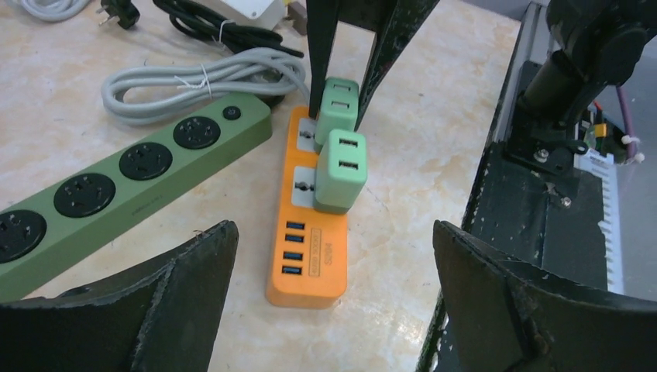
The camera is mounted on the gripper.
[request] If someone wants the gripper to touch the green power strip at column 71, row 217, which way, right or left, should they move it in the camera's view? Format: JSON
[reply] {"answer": "left"}
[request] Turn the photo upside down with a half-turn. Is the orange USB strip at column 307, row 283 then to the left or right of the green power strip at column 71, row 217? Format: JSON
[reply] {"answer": "left"}
